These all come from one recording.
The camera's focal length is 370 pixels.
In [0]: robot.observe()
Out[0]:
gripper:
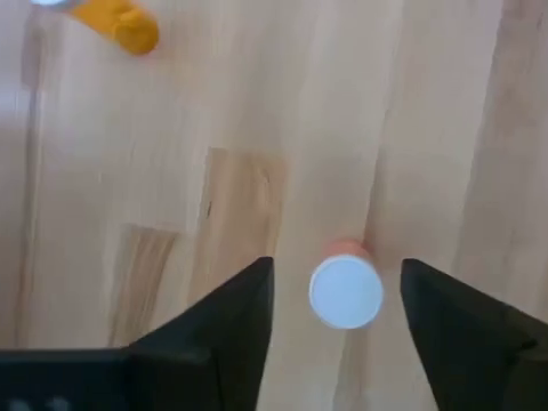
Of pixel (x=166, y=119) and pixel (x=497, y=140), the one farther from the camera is pixel (x=166, y=119).
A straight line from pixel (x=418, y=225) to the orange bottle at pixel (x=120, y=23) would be 6.9 inches long.
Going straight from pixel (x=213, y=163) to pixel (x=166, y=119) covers 1.4 inches.
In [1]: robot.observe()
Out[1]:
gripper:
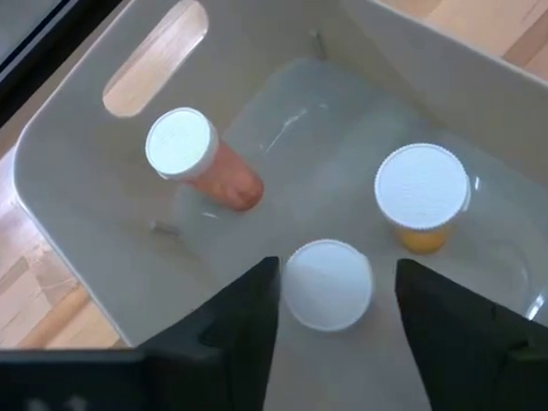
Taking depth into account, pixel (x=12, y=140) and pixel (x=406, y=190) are 11.1 inches apart.
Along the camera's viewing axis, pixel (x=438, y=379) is 3.0 inches out.
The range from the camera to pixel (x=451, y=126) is 6.4 inches.
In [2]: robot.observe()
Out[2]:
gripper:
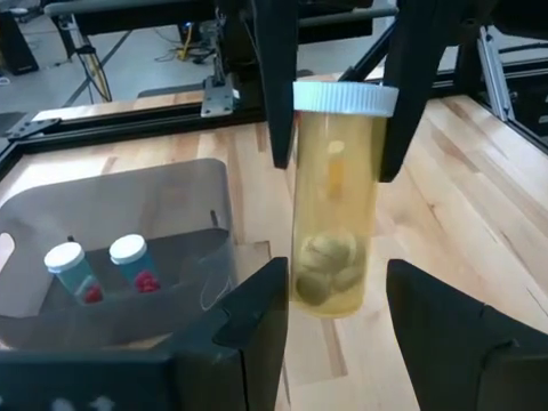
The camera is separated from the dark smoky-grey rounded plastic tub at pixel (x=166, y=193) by 14.8 inches.
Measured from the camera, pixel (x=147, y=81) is 125.0 inches away.
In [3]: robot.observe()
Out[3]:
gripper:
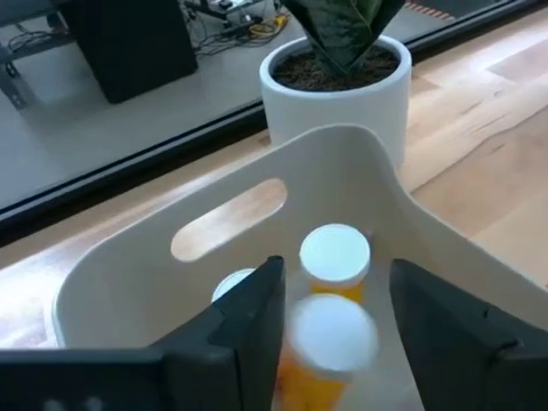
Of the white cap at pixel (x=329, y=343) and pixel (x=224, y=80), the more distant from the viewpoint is pixel (x=224, y=80).
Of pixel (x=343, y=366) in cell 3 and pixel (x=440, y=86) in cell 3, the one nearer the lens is pixel (x=343, y=366) in cell 3.
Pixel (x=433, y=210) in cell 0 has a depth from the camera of 7.3 inches.
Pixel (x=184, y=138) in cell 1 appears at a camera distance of 5.5 inches.
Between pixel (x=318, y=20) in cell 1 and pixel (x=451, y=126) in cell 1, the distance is 3.1 inches.
